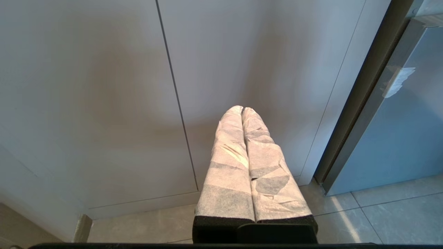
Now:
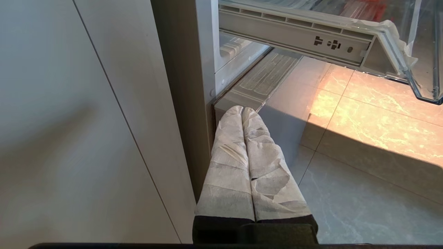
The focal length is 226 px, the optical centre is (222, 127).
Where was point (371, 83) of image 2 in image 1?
hidden
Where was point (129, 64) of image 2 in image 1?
out of view
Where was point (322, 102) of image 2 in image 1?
hidden
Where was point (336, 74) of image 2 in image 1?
hidden
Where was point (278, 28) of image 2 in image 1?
out of view
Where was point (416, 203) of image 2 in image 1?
out of view
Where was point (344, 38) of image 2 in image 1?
out of view
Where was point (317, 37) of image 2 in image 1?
out of view
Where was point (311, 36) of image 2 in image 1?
out of view
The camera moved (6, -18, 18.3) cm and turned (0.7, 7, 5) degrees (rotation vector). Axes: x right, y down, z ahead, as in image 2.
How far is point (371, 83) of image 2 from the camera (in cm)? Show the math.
In image 1: hidden, so can't triangulate
Depth by eye ≈ 166.7 cm
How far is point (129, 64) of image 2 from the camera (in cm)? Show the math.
In image 1: out of view, so can't triangulate
Depth by eye ≈ 18.9 cm
